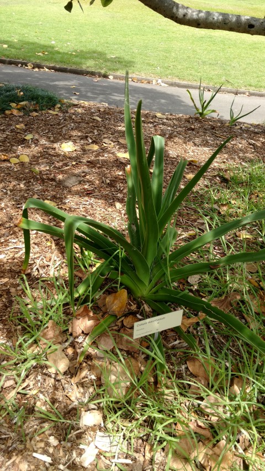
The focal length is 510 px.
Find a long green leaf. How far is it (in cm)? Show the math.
Location: (132, 155)
Endpoints: (126, 72), (142, 243)
Apparent size = sqrt((142 - 126)^2 + (243 - 72)^2) = 172 px
True size ≈ 41.9 cm
Depth = focal length * true size / apparent size = 510 * 41.9 / 172 = 124.2 cm
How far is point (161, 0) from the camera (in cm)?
134.0
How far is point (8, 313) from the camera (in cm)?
130.5
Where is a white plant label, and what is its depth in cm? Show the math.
Location: (157, 323)
Endpoints: (133, 332), (181, 315)
Apparent size = sqrt((181 - 133)^2 + (332 - 315)^2) = 51 px
True size ≈ 11.7 cm
Depth = focal length * true size / apparent size = 510 * 11.7 / 51 = 117.0 cm
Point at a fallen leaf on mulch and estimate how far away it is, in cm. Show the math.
Location: (226, 301)
Endpoints: (212, 305), (241, 296)
Apparent size = sqrt((241 - 212)^2 + (305 - 296)^2) = 30 px
True size ≈ 8.3 cm
Depth = focal length * true size / apparent size = 510 * 8.3 / 30 = 141.1 cm
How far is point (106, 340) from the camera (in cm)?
125.2
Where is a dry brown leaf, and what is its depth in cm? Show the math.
Location: (120, 376)
Endpoints: (107, 391), (134, 359)
Apparent size = sqrt((134 - 107)^2 + (391 - 359)^2) = 42 px
True size ≈ 9.8 cm
Depth = focal length * true size / apparent size = 510 * 9.8 / 42 = 119.0 cm
